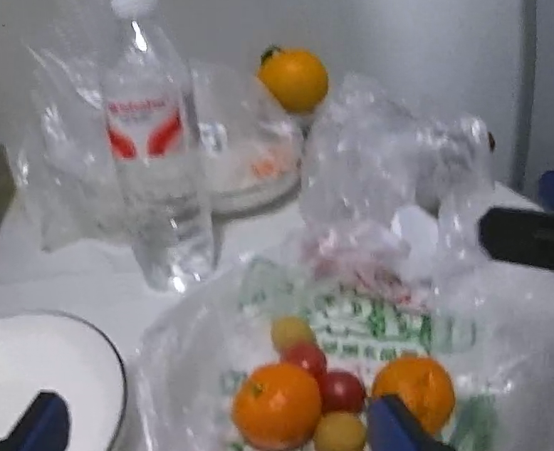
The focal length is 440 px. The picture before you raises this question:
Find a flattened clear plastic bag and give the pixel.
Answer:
(490, 338)

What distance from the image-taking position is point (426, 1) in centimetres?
67.5

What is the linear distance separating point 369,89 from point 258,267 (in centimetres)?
16.2

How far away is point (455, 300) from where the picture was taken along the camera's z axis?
290 mm

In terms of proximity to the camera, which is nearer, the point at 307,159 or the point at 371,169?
the point at 371,169

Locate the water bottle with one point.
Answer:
(159, 159)

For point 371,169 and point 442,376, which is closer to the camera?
point 442,376

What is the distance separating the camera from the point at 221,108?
0.42m

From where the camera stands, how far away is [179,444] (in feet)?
0.58

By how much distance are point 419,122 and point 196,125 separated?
16.0cm

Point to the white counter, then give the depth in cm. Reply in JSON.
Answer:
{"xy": [48, 281], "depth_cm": 35.2}

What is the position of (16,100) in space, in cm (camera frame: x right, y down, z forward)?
(-36.8, -19.6, 53.7)

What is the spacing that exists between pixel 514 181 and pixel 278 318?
87.6 centimetres

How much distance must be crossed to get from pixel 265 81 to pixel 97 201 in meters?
0.29

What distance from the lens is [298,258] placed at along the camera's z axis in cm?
30.5

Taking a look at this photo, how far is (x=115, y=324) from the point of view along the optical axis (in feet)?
0.98

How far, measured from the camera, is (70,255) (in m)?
0.39

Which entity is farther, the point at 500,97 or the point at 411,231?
the point at 500,97

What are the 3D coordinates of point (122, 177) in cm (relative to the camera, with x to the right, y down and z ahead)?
(-10.8, -3.6, 29.4)

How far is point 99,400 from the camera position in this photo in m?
0.21
